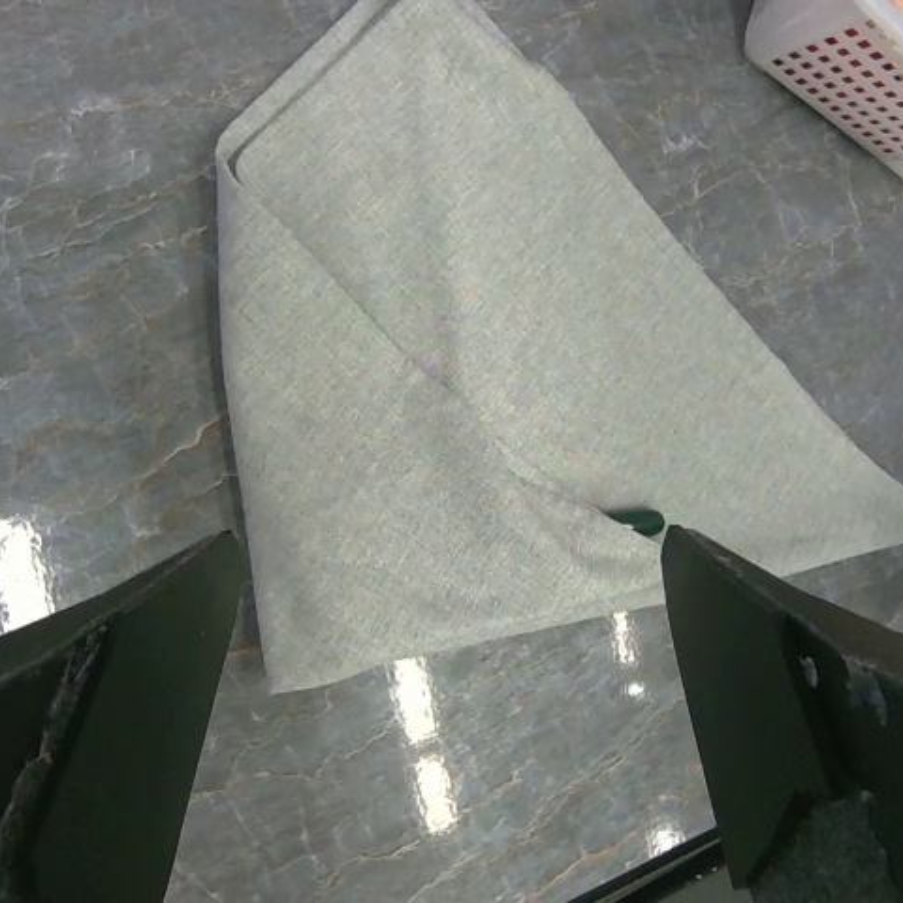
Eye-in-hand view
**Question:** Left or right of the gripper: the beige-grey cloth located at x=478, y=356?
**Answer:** Right for the beige-grey cloth.

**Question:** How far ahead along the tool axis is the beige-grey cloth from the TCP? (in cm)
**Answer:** 19.6 cm forward.

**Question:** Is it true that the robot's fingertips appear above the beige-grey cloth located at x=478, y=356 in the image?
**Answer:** No.

